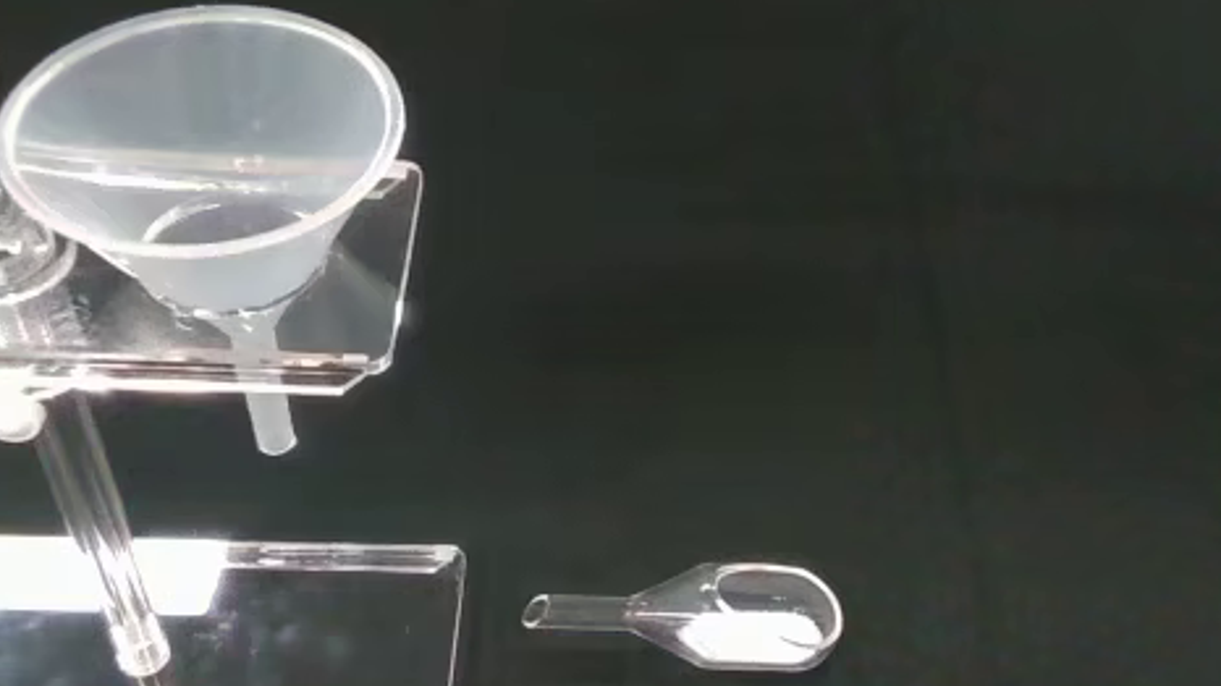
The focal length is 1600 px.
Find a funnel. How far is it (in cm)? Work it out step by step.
Pixel: (203, 142)
Endpoints: (140, 279), (371, 51)
Size in pixels = √((371 - 140)² + (279 - 51)²) = 325 px
Real size ≈ 7.7 cm
Depth = focal length · real size / size in pixels = 1600 · 7.7 / 325 = 37.9 cm
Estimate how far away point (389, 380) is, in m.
0.619
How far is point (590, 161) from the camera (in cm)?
71.8
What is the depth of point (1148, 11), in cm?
82.1
